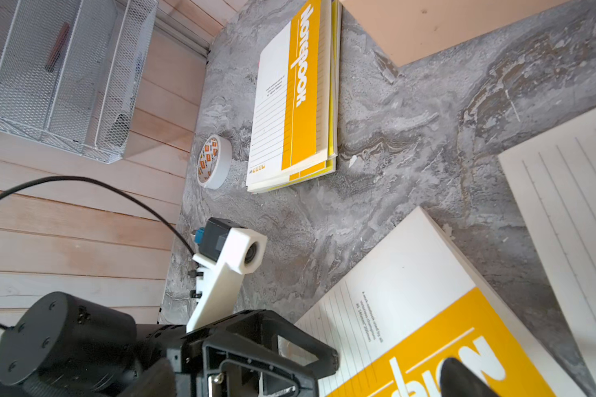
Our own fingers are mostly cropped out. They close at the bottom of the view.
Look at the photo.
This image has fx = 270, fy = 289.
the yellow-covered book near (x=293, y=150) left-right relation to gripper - Left.
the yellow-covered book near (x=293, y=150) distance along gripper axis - 250 mm.
